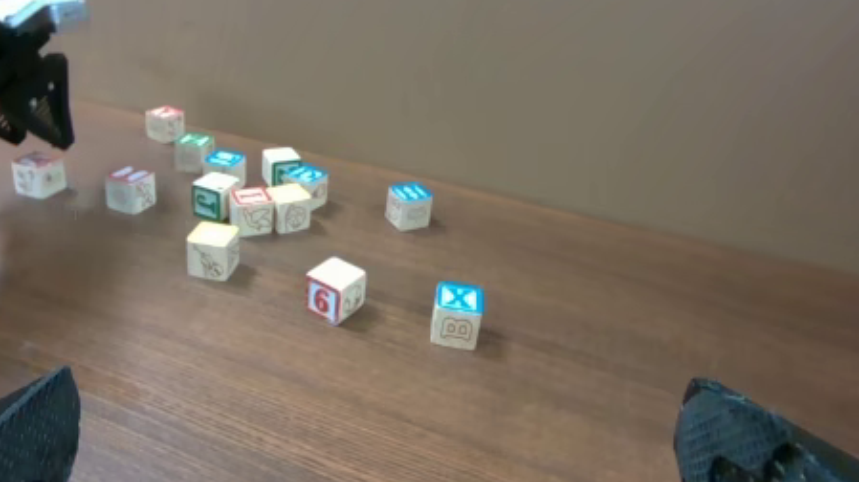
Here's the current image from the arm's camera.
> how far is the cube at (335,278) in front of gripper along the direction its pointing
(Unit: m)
About 0.28 m, forward only.
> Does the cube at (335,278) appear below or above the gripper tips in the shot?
The cube at (335,278) appears above the gripper tips in the shot.
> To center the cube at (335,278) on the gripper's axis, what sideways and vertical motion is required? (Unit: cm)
Move the gripper 3 cm left and 16 cm down.
